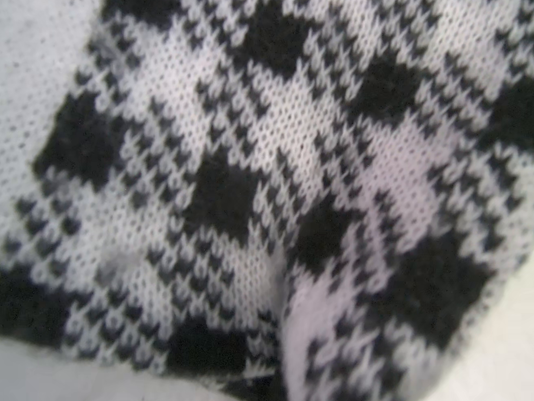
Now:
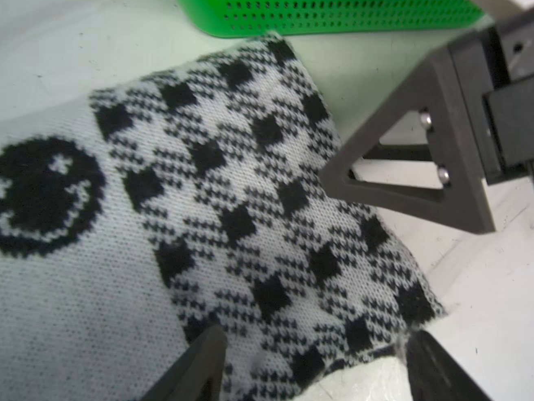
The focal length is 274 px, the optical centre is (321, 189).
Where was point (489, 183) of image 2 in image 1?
moved
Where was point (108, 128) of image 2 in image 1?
out of view
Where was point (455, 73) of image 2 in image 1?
out of view
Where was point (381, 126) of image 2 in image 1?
moved
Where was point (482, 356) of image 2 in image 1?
out of view
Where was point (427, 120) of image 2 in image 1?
out of view
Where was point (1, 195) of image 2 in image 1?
out of view
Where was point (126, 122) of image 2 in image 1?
out of view
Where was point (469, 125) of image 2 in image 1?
out of view
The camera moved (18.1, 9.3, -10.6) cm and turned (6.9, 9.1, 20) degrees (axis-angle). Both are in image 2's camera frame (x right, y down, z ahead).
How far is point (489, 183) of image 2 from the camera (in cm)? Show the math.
Same point in image 1: it moved, so can't triangulate
Depth by eye ≈ 11.0 cm
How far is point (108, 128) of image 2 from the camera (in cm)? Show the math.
Same point in image 1: out of view, so can't triangulate
Depth by eye ≈ 16.7 cm
